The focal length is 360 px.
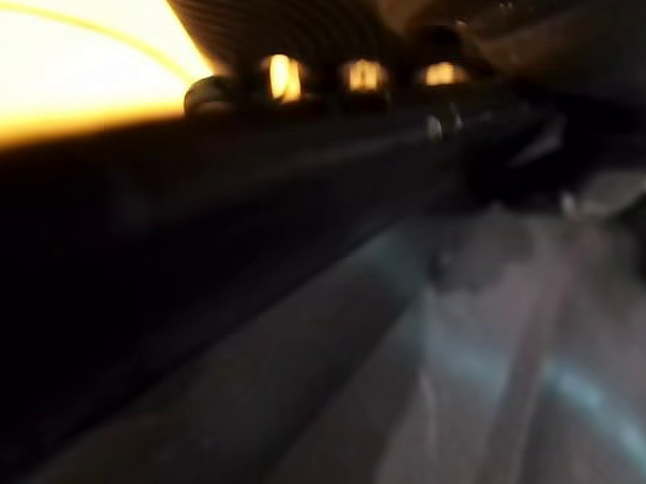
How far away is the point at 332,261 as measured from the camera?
0.212 ft

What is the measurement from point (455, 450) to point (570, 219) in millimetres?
102

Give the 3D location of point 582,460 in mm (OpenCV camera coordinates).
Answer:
(79, 66, 105)

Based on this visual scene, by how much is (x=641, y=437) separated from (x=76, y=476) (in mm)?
147

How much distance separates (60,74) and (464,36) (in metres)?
0.11

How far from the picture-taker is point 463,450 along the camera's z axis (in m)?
0.09

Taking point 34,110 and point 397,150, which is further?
point 34,110

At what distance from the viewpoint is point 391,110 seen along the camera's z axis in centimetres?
5.7

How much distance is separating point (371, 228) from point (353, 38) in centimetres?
3.7

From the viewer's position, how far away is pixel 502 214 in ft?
0.41

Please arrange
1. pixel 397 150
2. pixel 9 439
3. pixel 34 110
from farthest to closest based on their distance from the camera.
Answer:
pixel 34 110, pixel 397 150, pixel 9 439

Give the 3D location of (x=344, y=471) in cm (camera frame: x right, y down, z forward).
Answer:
(0.5, 4.9, 7.7)

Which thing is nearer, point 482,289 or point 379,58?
point 379,58

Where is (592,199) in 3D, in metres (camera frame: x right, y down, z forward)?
(0.072, -0.011, 0.094)

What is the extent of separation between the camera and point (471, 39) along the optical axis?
0.202 ft

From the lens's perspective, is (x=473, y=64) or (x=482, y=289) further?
(x=482, y=289)

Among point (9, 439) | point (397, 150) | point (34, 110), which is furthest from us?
point (34, 110)

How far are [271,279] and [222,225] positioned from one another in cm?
1.2

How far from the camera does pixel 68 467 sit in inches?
2.51

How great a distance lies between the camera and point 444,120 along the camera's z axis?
6.3cm

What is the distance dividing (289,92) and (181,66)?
71mm

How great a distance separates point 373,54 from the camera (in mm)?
74

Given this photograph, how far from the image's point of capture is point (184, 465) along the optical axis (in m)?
0.07
